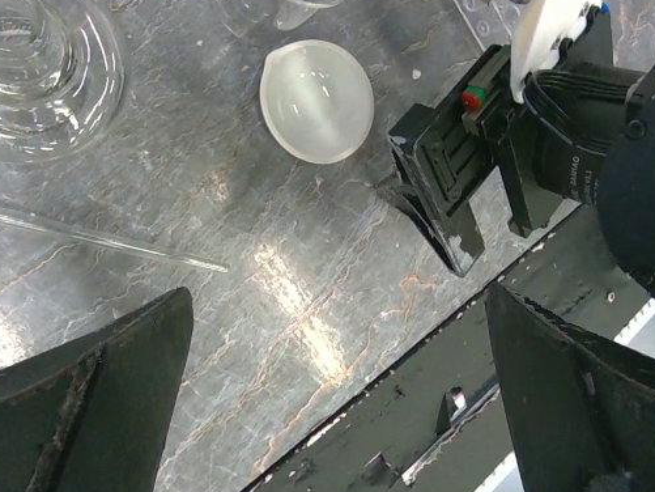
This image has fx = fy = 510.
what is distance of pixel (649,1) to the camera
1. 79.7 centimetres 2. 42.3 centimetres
2
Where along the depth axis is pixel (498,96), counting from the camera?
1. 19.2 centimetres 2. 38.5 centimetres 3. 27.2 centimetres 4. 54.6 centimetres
1
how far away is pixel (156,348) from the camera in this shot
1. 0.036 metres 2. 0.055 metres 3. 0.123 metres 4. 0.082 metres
3
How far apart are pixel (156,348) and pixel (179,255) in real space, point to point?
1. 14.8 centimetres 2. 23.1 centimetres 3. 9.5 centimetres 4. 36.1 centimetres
1
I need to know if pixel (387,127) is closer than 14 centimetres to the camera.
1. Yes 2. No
2
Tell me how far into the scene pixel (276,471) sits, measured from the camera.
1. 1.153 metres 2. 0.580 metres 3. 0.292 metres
3
